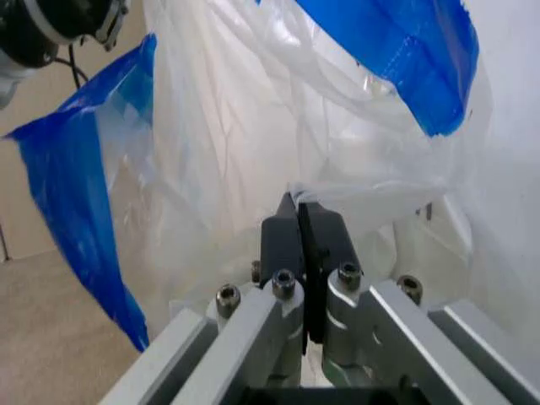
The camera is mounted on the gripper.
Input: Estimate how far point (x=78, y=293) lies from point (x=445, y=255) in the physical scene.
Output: 1.558 m
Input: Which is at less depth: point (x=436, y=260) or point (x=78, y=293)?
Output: point (x=436, y=260)
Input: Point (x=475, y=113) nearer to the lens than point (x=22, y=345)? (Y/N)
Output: Y
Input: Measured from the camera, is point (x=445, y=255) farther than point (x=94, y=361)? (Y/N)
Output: N
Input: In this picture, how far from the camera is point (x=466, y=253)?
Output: 0.299 m
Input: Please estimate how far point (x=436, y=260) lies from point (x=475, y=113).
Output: 0.133 m
